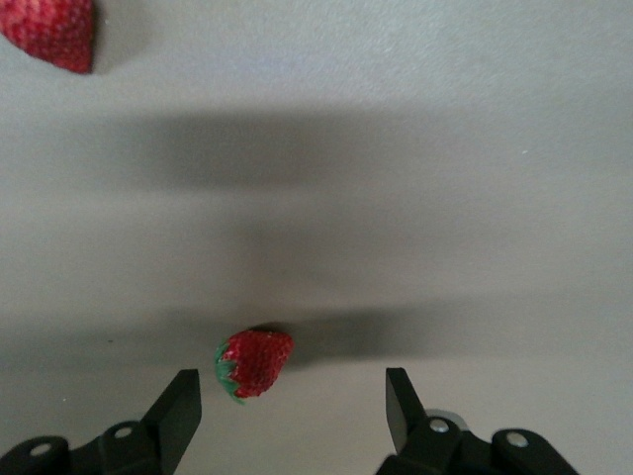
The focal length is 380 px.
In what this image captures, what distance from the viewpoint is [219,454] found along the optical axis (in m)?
0.227

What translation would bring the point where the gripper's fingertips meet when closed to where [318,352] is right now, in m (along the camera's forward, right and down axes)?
(0.033, 0.011, -0.001)

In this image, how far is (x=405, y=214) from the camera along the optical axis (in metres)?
0.166

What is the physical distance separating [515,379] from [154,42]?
229mm

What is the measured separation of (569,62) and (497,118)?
3.0cm

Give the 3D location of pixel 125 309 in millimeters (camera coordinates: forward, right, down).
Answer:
(190, -97, 35)

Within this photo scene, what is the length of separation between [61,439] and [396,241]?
5.35 inches

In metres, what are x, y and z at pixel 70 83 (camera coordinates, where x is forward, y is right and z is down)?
(0.150, -0.099, -0.062)

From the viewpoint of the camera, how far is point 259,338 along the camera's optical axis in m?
0.183

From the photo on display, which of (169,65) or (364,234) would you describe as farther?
(364,234)

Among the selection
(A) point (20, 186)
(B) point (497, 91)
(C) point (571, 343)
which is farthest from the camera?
(C) point (571, 343)

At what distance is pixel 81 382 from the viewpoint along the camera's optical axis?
0.686 ft

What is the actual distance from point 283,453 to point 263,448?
0.040 ft

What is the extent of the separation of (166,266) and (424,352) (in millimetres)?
134

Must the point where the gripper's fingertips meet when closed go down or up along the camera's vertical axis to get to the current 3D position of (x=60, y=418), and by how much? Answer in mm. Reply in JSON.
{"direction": "down", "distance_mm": 44}

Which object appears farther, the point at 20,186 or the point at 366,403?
the point at 366,403

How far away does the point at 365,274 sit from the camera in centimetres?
17.8

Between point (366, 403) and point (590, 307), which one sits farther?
point (366, 403)

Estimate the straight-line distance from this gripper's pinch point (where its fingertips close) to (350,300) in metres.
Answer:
0.045

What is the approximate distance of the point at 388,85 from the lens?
0.482 ft

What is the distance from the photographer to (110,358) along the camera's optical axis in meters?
0.202

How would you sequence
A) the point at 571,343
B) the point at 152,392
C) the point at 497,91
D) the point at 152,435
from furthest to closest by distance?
the point at 152,392 → the point at 571,343 → the point at 497,91 → the point at 152,435

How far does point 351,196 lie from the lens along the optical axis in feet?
0.538

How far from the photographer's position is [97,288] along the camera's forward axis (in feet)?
0.610

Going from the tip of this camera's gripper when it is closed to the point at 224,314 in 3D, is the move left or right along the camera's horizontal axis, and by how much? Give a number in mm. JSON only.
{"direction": "left", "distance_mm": 36}

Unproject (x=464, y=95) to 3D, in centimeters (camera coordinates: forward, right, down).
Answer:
(14.7, 5.6, -5.6)

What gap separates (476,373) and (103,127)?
21.0 centimetres
